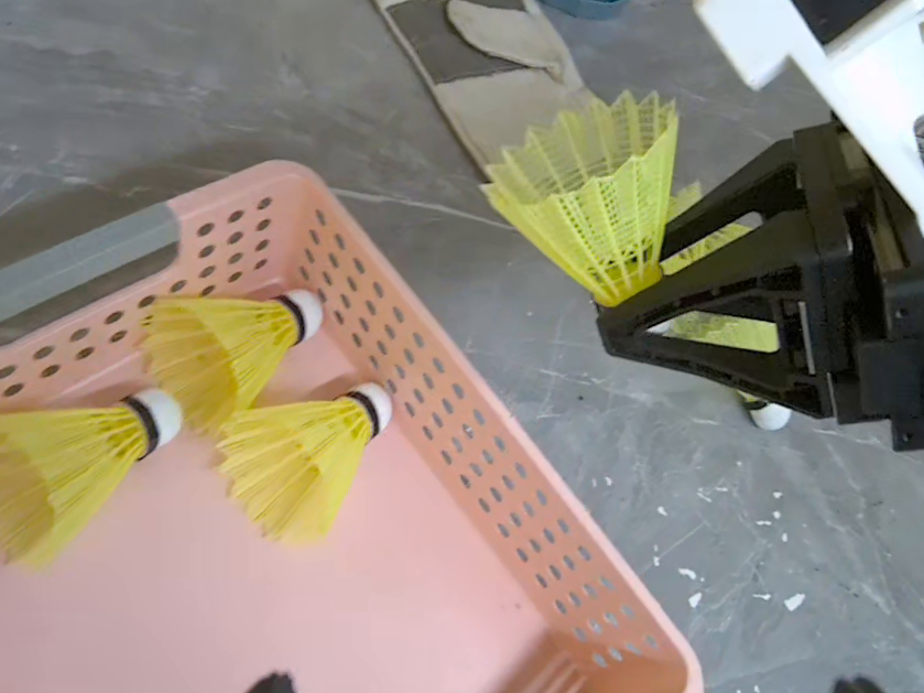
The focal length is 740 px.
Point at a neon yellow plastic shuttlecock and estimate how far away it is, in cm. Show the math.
Pixel: (212, 342)
Opposite edges: (231, 299), (238, 411)
Size in pixels = √((238 − 231)² + (411 − 299)²) = 112 px
Actual size ≈ 4.8 cm
Depth = focal length × actual size ÷ size in pixels = 740 × 4.8 ÷ 112 = 31.7 cm
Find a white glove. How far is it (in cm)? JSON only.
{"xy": [476, 34], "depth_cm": 55.7}
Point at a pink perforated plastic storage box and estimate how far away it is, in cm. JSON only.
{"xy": [484, 654], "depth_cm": 35.8}
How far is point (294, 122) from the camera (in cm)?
46.3
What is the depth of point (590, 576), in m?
0.33
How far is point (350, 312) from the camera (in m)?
0.38
